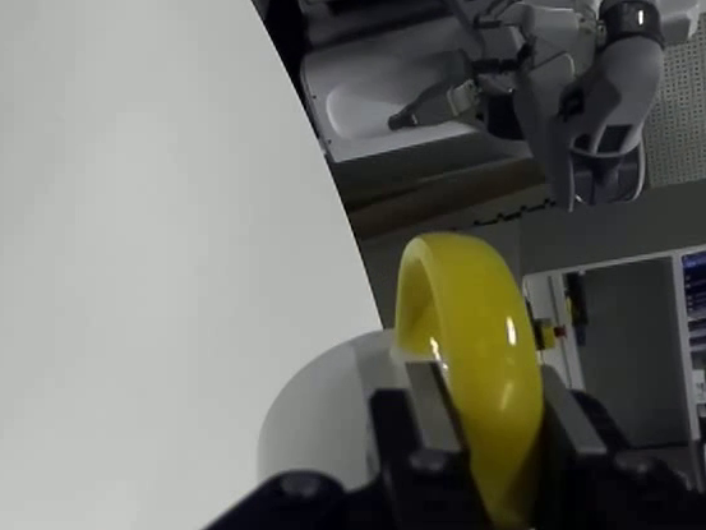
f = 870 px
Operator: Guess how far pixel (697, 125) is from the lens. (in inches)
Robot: 105.3
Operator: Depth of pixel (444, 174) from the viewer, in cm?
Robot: 281.8
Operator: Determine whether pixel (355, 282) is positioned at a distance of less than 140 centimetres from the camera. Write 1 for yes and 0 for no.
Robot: 1
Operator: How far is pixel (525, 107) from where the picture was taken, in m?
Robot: 1.593
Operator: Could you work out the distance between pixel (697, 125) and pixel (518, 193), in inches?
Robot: 21.5
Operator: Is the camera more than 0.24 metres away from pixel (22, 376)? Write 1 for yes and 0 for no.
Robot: 1
